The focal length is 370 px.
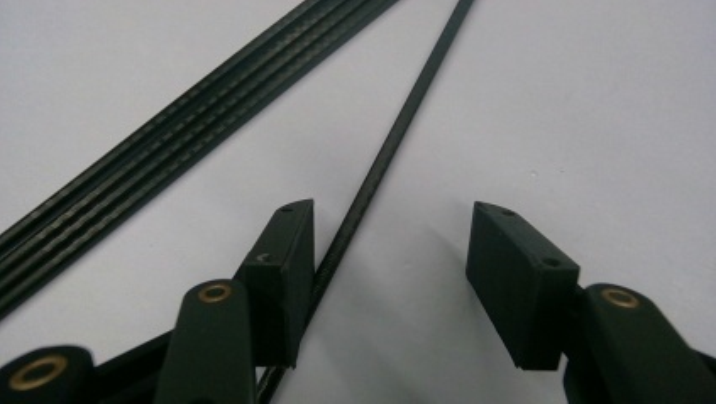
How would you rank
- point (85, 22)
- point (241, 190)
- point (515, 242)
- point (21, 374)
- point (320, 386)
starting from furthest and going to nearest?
point (85, 22)
point (241, 190)
point (320, 386)
point (515, 242)
point (21, 374)

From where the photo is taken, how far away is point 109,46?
0.145m

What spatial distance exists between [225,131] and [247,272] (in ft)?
0.249

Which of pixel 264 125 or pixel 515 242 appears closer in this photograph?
pixel 515 242

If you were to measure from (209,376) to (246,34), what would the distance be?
13.8 cm

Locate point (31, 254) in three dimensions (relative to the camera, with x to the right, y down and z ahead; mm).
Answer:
(-99, 16, 110)

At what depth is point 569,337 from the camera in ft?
0.220

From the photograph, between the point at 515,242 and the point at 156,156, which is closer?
the point at 515,242

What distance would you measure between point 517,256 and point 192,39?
14.5 centimetres

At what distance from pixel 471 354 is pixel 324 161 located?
0.246 ft

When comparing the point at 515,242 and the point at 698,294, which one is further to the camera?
the point at 698,294

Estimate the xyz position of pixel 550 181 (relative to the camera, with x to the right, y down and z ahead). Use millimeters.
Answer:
(65, -7, 124)

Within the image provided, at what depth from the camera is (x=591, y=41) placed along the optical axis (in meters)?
0.149

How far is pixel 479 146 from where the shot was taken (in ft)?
0.423

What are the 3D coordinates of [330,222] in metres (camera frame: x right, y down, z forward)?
(-0.009, 0.006, 0.117)

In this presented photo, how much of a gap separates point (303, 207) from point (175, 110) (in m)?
0.071

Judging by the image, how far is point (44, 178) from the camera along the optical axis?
12.2cm

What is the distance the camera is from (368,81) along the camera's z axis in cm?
14.0

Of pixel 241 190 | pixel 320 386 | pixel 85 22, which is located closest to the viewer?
pixel 320 386

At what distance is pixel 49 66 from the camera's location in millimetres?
140

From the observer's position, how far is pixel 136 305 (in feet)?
0.351

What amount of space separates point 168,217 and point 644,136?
0.167m

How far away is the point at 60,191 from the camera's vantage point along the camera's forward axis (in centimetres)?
11.7
